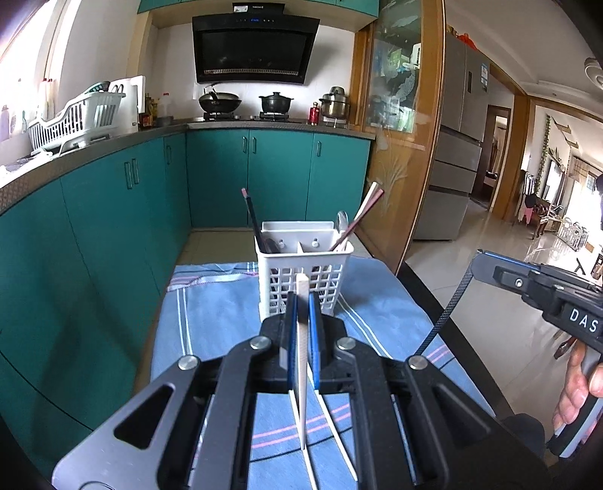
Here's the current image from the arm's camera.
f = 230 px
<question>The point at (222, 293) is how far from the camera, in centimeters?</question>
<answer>Close to 43.9 cm.</answer>
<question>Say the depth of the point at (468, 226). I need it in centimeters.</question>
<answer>Around 233.3 cm.</answer>
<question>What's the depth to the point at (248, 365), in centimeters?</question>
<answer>It's 6.7 cm away.</answer>
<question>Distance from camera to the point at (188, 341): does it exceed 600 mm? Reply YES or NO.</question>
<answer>NO</answer>
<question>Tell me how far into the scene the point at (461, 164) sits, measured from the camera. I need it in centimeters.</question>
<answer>That's 149.0 cm.</answer>
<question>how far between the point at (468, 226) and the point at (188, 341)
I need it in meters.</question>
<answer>Approximately 3.027 m.</answer>
